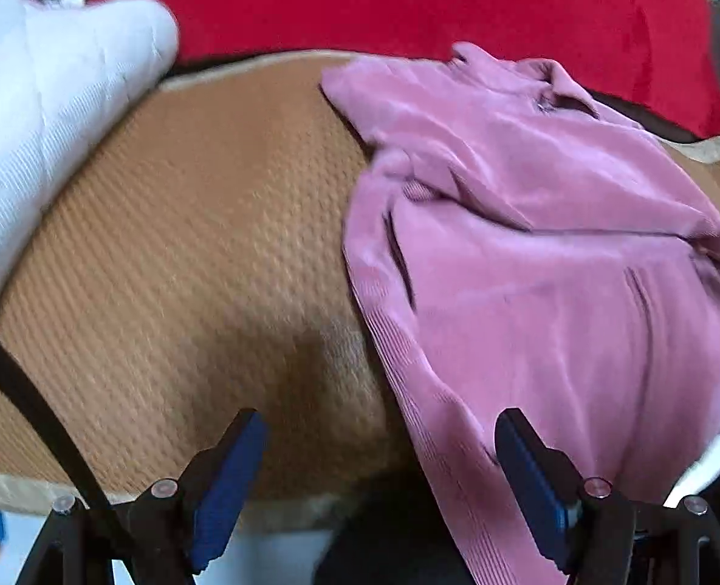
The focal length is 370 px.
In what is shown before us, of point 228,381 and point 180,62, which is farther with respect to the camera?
point 180,62

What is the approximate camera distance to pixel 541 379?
0.618 feet

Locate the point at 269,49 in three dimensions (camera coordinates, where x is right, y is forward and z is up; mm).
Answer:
(-134, 445, 352)

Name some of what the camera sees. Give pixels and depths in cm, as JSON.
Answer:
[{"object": "pink corduroy jacket", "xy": [531, 262], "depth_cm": 22.2}, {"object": "woven tan mat", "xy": [185, 238], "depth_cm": 24.4}]

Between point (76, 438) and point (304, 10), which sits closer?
point (76, 438)

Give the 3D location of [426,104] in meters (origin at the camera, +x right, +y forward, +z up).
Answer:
(0.060, 0.314, 0.177)

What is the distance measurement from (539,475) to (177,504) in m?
0.085

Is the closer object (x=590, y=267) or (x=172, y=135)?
(x=590, y=267)

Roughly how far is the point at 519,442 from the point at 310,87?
38.0 centimetres

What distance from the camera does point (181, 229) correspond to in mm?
248

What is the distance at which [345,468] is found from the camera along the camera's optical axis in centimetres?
19.0

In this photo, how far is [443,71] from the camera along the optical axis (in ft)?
1.311

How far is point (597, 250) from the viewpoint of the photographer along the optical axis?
231 mm

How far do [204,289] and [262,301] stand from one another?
4.1 centimetres

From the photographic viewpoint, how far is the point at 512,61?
44.0 cm

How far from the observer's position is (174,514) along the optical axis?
0.063 m

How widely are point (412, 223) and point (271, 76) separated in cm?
29.6

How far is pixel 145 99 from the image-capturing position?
0.366 metres
